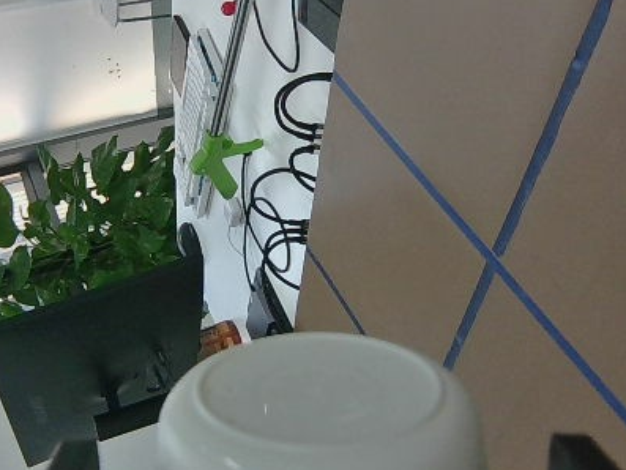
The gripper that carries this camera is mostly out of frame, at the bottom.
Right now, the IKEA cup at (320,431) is 4.1 cm from the gripper tips.
